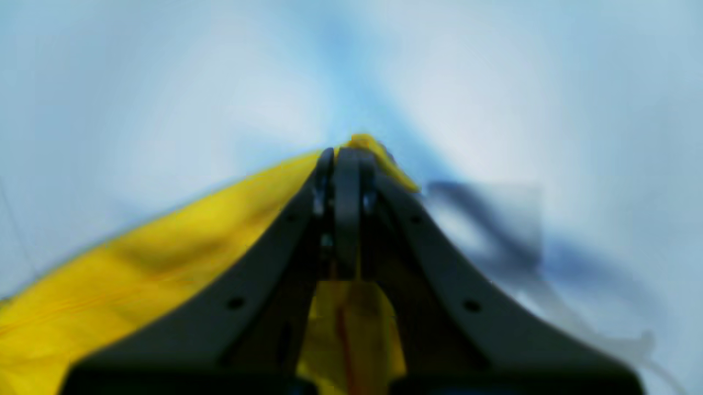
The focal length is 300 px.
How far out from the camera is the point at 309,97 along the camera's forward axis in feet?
0.428

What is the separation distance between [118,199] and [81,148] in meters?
0.031

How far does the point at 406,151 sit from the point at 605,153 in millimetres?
74

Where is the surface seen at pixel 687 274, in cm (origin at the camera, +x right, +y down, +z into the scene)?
(12.8, 2.9, 11.2)

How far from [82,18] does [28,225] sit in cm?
11.0

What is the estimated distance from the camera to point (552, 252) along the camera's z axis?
0.395ft

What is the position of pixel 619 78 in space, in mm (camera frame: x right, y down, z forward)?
(100, -45, 111)

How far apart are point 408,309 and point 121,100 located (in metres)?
0.157

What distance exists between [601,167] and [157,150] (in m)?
0.188

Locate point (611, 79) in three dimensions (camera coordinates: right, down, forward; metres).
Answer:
(0.097, -0.044, 0.111)

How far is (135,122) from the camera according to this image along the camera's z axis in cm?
14.0

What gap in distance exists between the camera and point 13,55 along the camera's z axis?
0.147 m

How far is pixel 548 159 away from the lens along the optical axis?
0.385ft

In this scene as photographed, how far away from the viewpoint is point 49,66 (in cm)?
14.4

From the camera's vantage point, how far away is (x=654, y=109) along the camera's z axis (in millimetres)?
109

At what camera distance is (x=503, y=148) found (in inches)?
4.74

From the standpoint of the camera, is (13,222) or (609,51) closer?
(609,51)

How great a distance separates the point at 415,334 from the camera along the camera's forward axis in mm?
75

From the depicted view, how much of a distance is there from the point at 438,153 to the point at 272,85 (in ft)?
0.254
